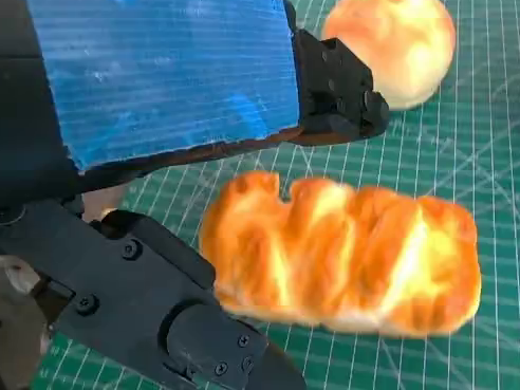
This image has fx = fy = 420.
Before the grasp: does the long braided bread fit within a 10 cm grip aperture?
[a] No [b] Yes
b
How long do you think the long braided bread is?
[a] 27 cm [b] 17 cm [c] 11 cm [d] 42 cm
c
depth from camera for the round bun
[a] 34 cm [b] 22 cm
b
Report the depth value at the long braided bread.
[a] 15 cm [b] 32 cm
a
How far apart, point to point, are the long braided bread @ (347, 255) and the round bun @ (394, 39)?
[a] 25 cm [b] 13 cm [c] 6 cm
b
